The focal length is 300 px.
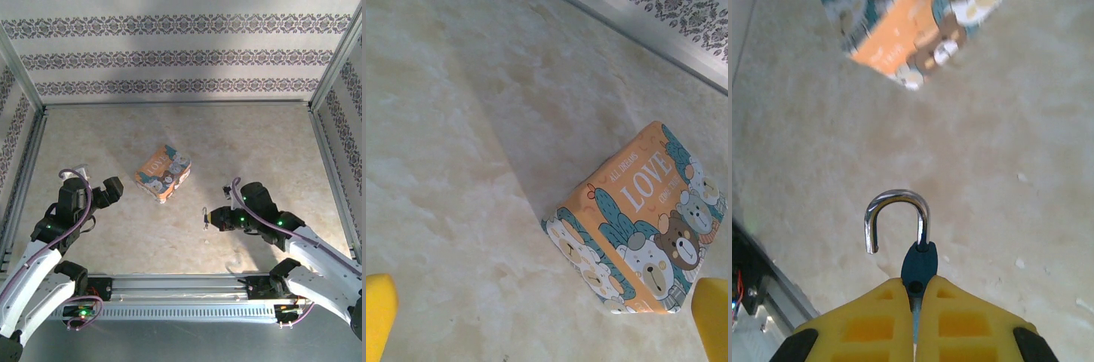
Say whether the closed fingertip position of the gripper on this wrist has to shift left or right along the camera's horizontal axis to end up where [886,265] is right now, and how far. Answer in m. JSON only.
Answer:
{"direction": "left", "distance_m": 0.023}

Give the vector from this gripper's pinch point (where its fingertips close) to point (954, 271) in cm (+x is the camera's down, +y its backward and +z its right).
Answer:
(3.0, -12.2, 3.0)

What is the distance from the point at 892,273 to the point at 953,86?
163 millimetres

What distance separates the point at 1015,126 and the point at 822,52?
290 millimetres

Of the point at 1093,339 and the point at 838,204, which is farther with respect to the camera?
the point at 838,204

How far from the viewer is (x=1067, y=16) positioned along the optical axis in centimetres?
19.1

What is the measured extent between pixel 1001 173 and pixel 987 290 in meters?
0.080

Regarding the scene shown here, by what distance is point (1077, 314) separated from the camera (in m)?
0.163

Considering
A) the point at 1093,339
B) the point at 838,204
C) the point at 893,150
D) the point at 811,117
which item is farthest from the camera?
the point at 811,117

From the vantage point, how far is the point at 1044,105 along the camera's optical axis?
19.2cm

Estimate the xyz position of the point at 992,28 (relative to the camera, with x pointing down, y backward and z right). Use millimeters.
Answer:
(-116, -225, 60)

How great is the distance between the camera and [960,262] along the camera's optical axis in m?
0.213

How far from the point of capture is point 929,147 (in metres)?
0.247

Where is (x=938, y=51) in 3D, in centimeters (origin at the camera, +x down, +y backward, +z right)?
(-10.4, -23.9, 2.0)

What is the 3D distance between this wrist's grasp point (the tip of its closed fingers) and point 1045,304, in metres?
0.119

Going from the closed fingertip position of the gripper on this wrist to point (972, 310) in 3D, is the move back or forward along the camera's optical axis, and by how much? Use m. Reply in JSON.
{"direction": "back", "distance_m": 0.022}

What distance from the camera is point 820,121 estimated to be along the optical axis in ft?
1.180

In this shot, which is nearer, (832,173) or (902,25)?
(902,25)

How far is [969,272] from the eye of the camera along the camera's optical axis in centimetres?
20.8

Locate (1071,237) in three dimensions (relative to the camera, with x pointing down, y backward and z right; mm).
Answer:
(33, -171, 91)

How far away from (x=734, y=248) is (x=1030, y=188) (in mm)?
413

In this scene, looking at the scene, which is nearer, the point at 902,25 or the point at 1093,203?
the point at 1093,203

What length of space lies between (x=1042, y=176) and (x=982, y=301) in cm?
13.2

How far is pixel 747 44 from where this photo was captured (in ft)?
1.867

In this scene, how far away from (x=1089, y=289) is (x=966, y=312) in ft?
0.414

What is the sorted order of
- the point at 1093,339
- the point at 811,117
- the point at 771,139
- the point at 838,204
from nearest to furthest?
the point at 1093,339
the point at 838,204
the point at 811,117
the point at 771,139

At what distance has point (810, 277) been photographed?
0.325 meters
